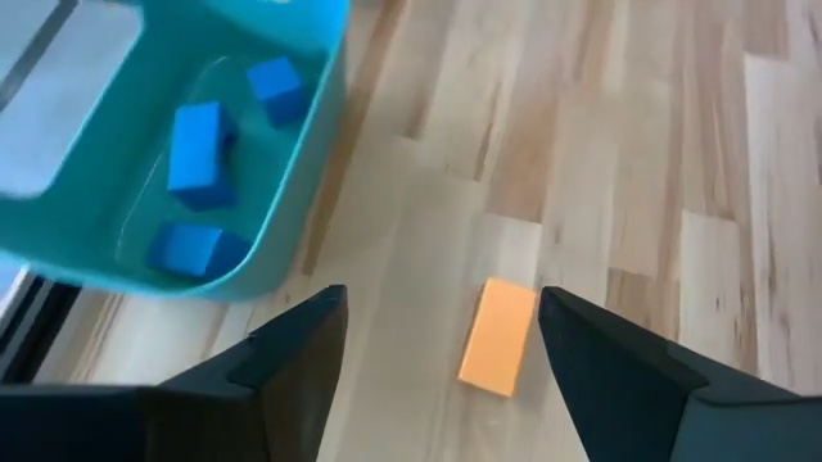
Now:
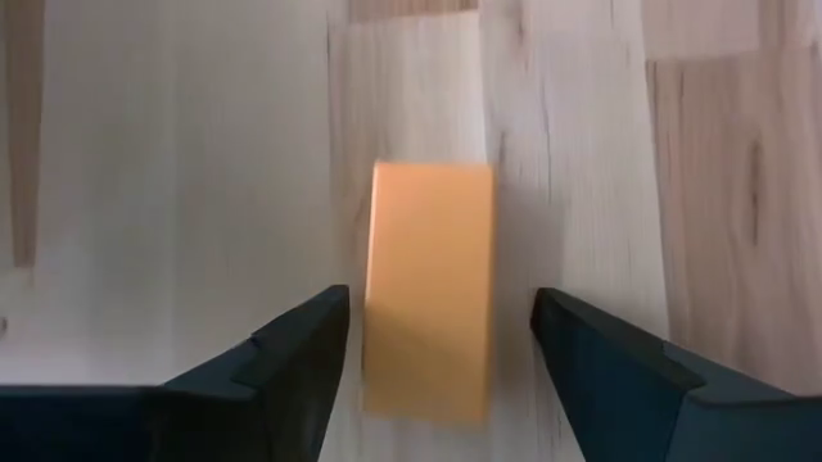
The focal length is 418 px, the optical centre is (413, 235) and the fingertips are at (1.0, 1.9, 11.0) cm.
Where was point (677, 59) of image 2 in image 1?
[622, 270]
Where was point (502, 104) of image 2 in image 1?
[543, 268]
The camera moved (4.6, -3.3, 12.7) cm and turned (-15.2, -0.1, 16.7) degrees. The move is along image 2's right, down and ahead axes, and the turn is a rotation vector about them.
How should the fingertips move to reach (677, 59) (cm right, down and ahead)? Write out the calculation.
In image 1: (622, 270)
Lens distortion: small
Corrected for the turn = (622, 270) rotated by (15.2, 0.1, -16.7) degrees = (615, 95)
Disparity in x = 615 - 677 = -62 px
Pixels from centre = 615 - 413 = 202 px
Depth = (focal length * move right - pixels from centre * move ahead) / disparity = (418 * 4.6 - 202 * 12.7) / (-62) = (1922.8 - 2565.4) / (-62) = -642.6 / (-62) = 10.4 cm
Right of the camera = (x - centre x) * depth / focal length = (677 - 413) * 10.4 / 418 = 6.6 cm
Down from the camera = (y - centre y) * depth / focal length = (59 - 235) * 10.4 / 418 = -4.4 cm
From the fingertips = (right, down, depth) - fingertips = (6.6, -4.4, 10.4) - (1.0, 1.9, 11.0) = (5.6, -6.3, -0.6) cm
Would closing now pinch that exact spot? no
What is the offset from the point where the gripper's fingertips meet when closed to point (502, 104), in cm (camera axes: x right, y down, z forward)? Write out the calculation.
In image 1: (543, 268)
Lens distortion: small
Corrected for the turn = (543, 268) rotated by (15.2, 0.1, -16.7) degrees = (535, 117)
Disparity in x = 535 - 502 = 33 px
Pixels from centre = 535 - 413 = 122 px
Depth = (focal length * move right - pixels from centre * move ahead) / disparity = (418 * 4.6 - 122 * 12.7) / 33 = (1922.8 - 1549.4) / 33 = 373.4 / 33 = 11.3 cm
Right of the camera = (x - centre x) * depth / focal length = (502 - 413) * 11.3 / 418 = 2.4 cm
Down from the camera = (y - centre y) * depth / focal length = (104 - 235) * 11.3 / 418 = -3.5 cm
From the fingertips = (right, down, depth) - fingertips = (2.4, -3.5, 11.3) - (1.0, 1.9, 11.0) = (1.4, -5.4, 0.3) cm
Would closing now pinch that exact spot? no
